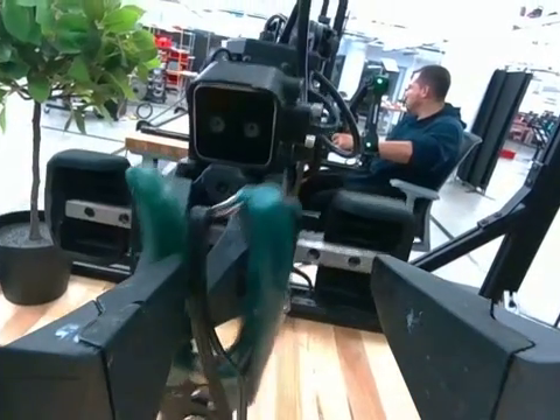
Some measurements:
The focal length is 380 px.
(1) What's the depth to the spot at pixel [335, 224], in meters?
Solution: 0.194
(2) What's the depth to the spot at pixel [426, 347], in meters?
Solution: 0.084
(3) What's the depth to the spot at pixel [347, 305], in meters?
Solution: 0.199
